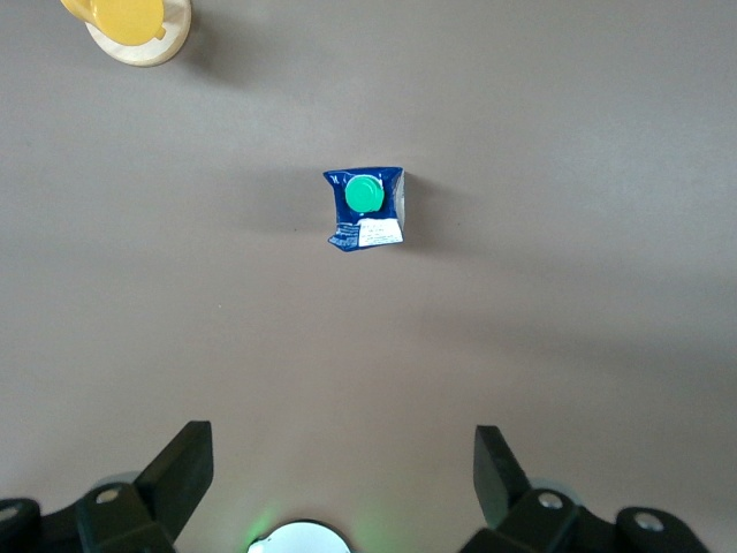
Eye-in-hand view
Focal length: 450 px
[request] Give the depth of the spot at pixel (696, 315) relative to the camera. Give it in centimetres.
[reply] 59.6 cm
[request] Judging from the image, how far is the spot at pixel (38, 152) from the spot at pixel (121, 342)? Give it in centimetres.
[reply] 28.0 cm
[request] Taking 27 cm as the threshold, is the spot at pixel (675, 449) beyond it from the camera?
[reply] Yes
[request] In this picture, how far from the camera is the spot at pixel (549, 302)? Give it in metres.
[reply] 0.603 m
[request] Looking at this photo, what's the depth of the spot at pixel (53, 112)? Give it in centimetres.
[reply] 57.9 cm
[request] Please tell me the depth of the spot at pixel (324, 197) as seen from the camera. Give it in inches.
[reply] 23.1 in
